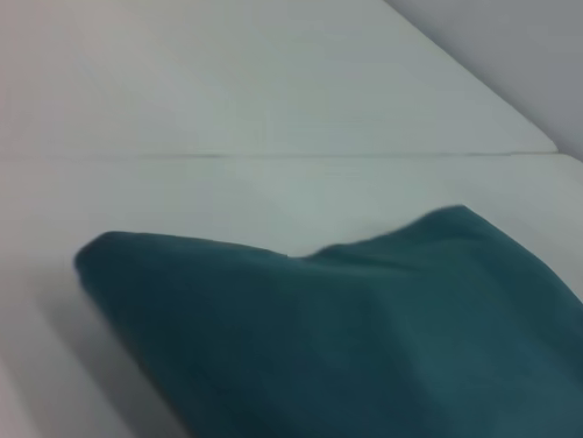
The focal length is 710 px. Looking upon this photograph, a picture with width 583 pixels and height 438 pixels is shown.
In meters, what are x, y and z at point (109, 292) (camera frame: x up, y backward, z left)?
(-0.026, -0.248, 0.064)

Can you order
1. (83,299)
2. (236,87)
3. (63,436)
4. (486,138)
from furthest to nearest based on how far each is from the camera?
(486,138) → (236,87) → (83,299) → (63,436)

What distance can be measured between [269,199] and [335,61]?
0.274 m

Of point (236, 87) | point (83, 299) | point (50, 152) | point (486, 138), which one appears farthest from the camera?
point (486, 138)

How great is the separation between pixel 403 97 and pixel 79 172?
373 mm

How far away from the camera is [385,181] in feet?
1.572

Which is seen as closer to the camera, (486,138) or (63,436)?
(63,436)

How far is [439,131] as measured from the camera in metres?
0.608

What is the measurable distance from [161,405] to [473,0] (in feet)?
2.268

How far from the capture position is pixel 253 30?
0.590 m

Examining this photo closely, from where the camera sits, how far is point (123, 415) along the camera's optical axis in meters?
0.238

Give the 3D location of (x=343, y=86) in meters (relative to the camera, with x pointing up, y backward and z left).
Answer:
(0.109, -0.587, -0.043)

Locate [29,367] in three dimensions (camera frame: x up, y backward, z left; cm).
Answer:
(-5.0, -23.6, 8.7)

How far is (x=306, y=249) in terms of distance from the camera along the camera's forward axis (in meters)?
0.368

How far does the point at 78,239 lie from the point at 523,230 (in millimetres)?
342

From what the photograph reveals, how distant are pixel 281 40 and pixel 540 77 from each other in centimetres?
31.6

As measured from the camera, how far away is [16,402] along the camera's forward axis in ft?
0.734

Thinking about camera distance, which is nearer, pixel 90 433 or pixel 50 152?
pixel 90 433

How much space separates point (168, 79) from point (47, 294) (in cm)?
21.9

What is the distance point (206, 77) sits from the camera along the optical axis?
479 mm

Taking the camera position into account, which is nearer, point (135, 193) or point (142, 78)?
point (135, 193)

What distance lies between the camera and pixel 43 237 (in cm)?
28.8

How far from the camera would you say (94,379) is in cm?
24.4
